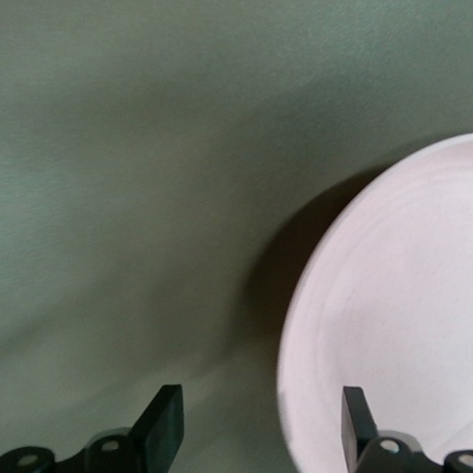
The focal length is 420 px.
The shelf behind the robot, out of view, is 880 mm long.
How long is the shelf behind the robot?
The shelf behind the robot is 880 mm long.
up or down, gripper frame, gripper line to the pink plate at pixel (458, 313), how far
Use cm. A rough figure will do.
3 up
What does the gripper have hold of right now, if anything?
Nothing that can be seen.
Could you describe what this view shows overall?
A round, pale pinkish dish sits on a plain grey-green surface, partly cut off by the right edge of the photo. It casts a dark shadow to its left. Two black gripper fingers reach in from the bottom.
By how much should the gripper move forward to bring its tips level with the pink plate at pixel (458, 313)? Use cm. A rough figure will do. Number only.
6
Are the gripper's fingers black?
Yes, both of the gripper's fingers are black.
